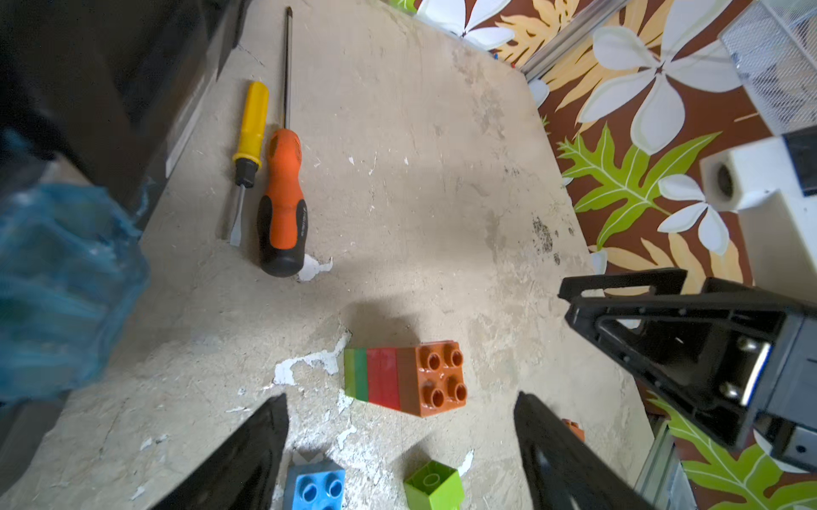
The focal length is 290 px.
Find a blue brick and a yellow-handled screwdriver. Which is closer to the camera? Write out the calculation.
Blue brick: pixel (316, 482), depth ≈ 17.3 cm
Yellow-handled screwdriver: pixel (248, 156), depth ≈ 20.4 cm
Depths: 17.3 < 20.4
Closer: blue brick
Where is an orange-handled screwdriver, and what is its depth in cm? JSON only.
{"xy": [282, 224], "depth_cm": 19.0}
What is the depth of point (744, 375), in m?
0.127
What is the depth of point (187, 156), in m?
0.197
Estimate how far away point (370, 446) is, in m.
0.217
